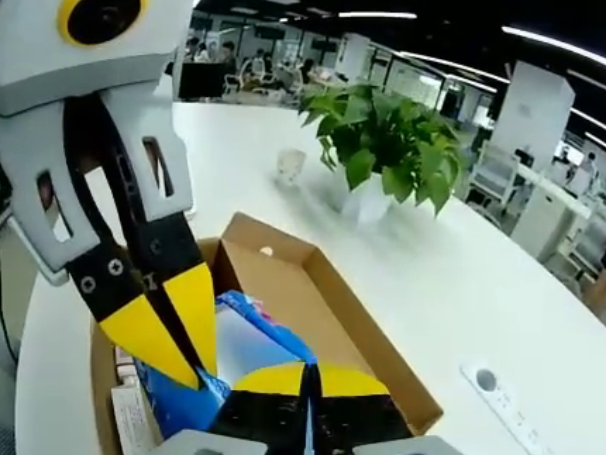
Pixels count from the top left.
the spot at pixel (155, 11) distance to camera: 7 centimeters
line length the spot at pixel (424, 289) to the spot at pixel (155, 11): 55 centimeters
range to the spot at pixel (283, 161): 72 centimeters
